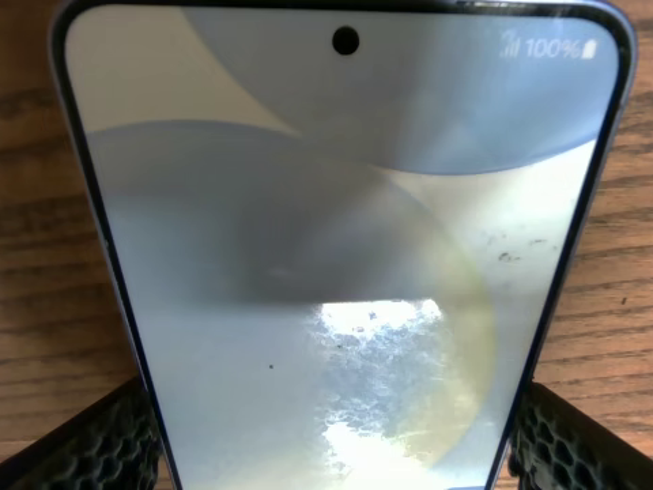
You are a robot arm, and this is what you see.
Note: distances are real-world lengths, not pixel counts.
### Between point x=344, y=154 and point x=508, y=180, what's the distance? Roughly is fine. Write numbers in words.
One inch

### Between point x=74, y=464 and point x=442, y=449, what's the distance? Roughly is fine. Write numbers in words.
Three inches

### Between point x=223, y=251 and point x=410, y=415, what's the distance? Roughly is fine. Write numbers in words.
Two inches

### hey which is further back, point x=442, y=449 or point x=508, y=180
Point x=442, y=449

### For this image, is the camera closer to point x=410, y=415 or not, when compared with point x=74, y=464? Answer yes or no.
No

